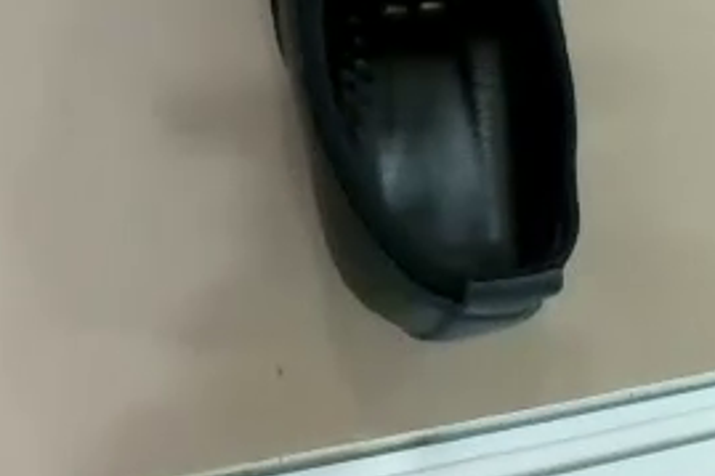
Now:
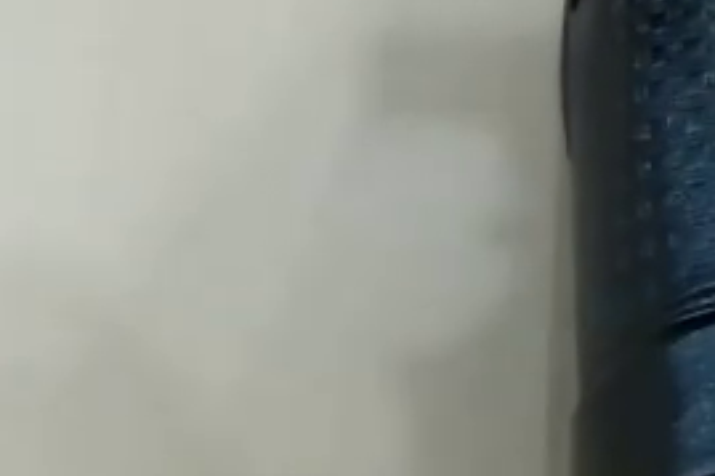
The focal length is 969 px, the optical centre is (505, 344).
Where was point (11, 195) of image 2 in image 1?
out of view
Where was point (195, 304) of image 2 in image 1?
[14, 5]
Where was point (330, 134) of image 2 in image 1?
out of view
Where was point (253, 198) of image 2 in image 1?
out of view
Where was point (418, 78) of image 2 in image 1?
out of view
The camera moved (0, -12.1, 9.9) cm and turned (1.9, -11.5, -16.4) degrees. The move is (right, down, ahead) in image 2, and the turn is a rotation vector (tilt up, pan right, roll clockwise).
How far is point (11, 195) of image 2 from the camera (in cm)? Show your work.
In image 1: out of view, so can't triangulate
Estimated depth ≈ 18.6 cm
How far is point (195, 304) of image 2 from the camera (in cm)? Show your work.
In image 1: (14, 5)
Lens distortion: too large to triangulate
Estimated depth ≈ 19.3 cm
